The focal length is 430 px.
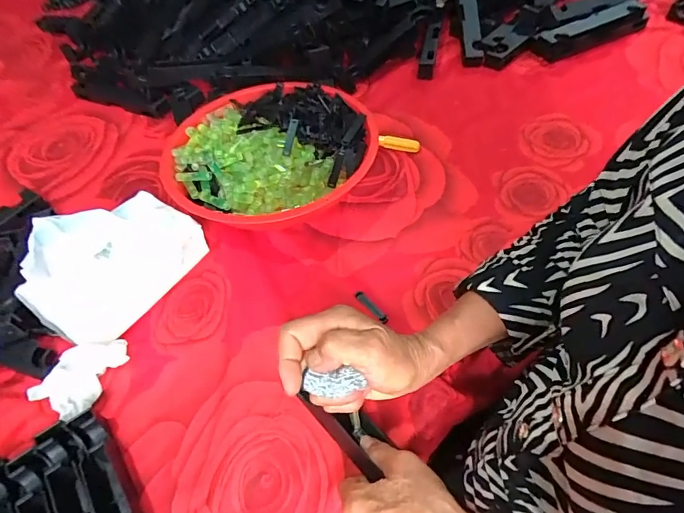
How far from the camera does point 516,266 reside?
1.177 ft

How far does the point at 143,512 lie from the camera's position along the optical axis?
34.5cm

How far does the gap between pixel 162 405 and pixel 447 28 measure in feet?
2.398

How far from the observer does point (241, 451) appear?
0.366m

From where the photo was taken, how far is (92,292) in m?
0.418

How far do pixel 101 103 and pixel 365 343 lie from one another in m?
0.687

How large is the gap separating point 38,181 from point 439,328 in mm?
608

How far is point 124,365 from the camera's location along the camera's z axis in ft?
1.378

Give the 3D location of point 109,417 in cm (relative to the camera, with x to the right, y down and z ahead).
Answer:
(-21.5, 15.0, 39.9)

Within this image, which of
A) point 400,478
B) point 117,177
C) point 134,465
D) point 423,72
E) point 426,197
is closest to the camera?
point 400,478

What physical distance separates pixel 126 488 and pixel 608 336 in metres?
0.371

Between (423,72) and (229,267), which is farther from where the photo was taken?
(423,72)

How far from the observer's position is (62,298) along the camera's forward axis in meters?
0.403

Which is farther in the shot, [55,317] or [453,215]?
[453,215]

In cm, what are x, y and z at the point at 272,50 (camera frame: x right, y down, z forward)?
(-11.3, -33.5, 70.1)

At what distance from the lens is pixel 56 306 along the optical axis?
0.401m

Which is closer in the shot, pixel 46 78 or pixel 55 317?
pixel 55 317

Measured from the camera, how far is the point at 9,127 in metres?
0.714

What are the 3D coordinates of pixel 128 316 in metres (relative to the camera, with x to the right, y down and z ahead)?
(-0.218, 0.061, 0.441)

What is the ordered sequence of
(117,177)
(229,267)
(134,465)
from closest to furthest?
(134,465)
(229,267)
(117,177)

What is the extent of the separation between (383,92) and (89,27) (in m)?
0.592

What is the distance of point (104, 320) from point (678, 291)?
45.4cm

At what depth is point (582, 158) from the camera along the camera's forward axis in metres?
0.571
